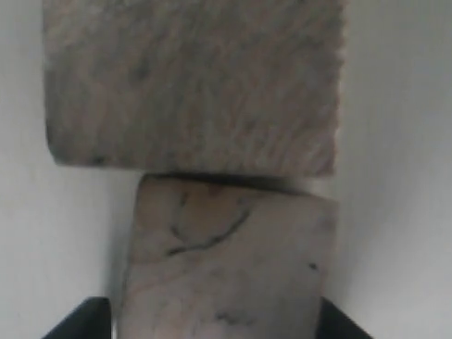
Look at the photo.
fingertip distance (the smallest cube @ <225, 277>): 4.1 centimeters.
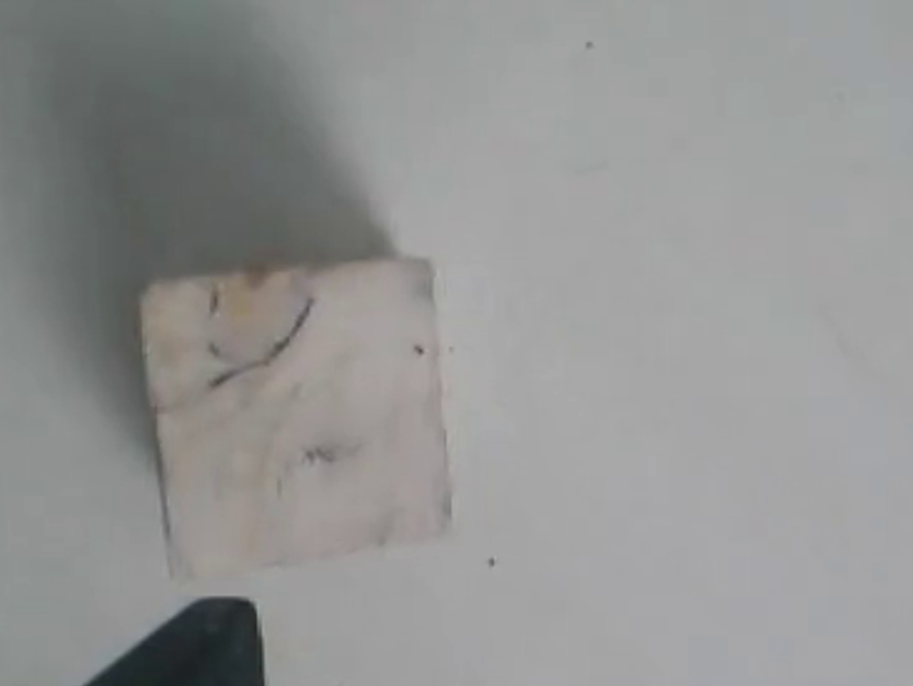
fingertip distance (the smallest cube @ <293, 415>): 6.8 centimeters.
